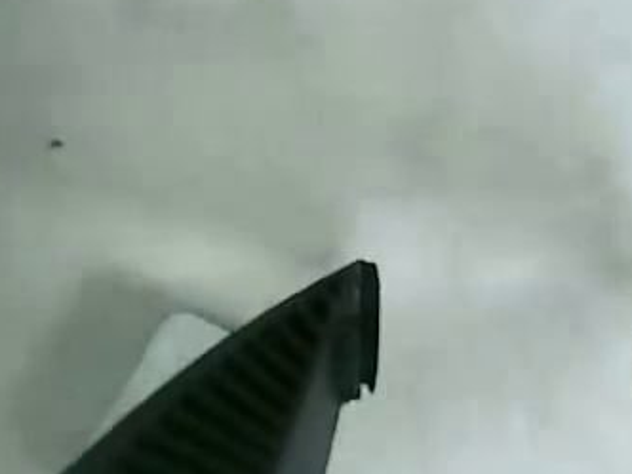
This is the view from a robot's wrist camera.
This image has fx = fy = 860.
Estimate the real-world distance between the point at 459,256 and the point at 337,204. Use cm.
~2.0 centimetres
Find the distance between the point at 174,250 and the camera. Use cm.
~14.0 centimetres
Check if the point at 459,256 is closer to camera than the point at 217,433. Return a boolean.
False
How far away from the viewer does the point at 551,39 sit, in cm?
~11.0 centimetres
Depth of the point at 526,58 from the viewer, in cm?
~11.2 centimetres
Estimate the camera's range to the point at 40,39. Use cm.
~12.6 centimetres
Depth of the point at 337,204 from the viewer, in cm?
~12.9 centimetres
